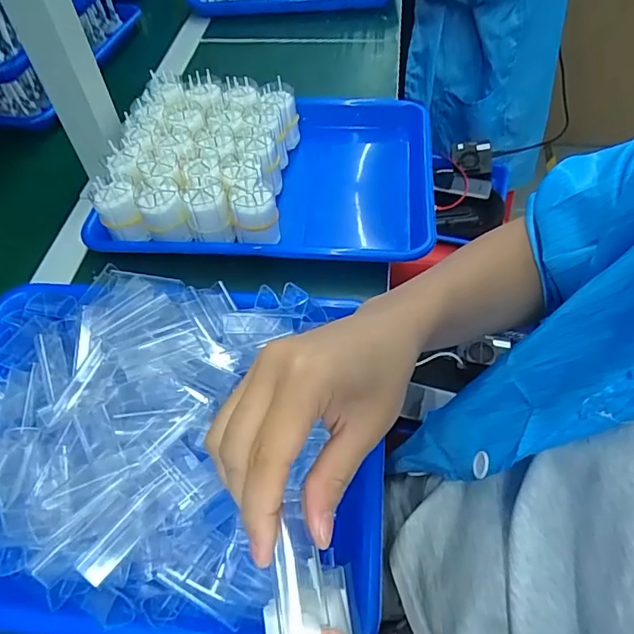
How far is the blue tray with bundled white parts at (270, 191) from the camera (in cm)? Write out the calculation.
Edge pixels: (90, 187), (434, 198)
Physical size ≈ 35.3 cm
Apparent size = √((434 − 90)² + (198 − 187)²) = 344 px
Focal length ≈ 500 px
Distance = focal length × physical size ÷ apparent size = 500 × 35.3 ÷ 344 = 51.3 cm
